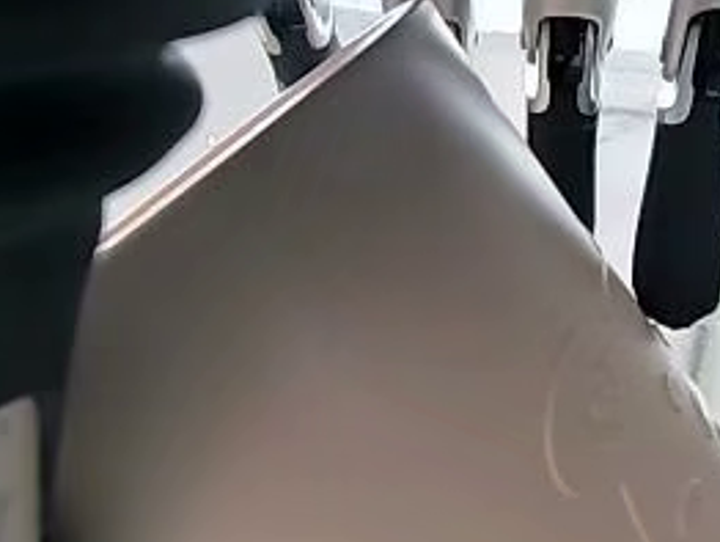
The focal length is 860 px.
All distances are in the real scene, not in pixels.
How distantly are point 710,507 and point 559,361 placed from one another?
3.6 centimetres

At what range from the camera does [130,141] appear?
0.064 m

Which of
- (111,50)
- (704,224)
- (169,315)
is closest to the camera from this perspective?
(111,50)

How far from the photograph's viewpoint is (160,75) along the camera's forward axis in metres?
0.064

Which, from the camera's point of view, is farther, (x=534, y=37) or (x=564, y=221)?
(x=534, y=37)

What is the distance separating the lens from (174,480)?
0.103 m

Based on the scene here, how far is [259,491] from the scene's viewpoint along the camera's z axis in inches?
4.14

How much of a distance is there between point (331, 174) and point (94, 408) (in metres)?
0.036

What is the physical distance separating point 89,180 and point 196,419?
45 mm

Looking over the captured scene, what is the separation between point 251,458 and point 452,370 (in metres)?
0.026

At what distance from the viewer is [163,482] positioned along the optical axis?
103 millimetres

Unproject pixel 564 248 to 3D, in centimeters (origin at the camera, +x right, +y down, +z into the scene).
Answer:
(2.8, -0.3, 11.6)

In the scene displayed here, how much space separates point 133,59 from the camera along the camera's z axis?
0.060 metres

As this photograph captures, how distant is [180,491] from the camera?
0.339ft

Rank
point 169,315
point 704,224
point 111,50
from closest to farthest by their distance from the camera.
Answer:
point 111,50
point 169,315
point 704,224

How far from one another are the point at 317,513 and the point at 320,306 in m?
0.025

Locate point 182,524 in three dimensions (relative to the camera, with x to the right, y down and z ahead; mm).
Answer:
(-19, 28, 104)

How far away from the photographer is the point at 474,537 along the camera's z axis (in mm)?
113

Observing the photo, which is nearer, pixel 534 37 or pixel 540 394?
pixel 540 394

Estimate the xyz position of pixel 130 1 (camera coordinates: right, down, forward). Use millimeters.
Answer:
(-14, -17, 57)

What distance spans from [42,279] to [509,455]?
6.6cm

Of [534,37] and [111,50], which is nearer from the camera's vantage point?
[111,50]

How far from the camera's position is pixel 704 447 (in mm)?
126
